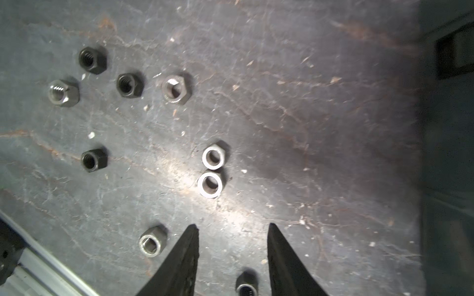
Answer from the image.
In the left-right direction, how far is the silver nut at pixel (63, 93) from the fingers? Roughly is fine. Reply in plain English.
The left-right offset of the silver nut at pixel (63, 93) with respect to the end effector is 18 centimetres to the left.
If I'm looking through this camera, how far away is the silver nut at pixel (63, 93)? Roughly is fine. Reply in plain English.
Along the camera's viewing axis, the silver nut at pixel (63, 93) is 18 centimetres out.
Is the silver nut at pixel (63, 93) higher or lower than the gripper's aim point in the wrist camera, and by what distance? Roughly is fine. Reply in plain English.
The vertical component of the silver nut at pixel (63, 93)'s offset from the gripper axis, in the wrist image, is 5 centimetres up.
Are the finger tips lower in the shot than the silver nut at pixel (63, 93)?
Yes.
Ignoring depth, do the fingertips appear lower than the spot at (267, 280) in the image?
No.
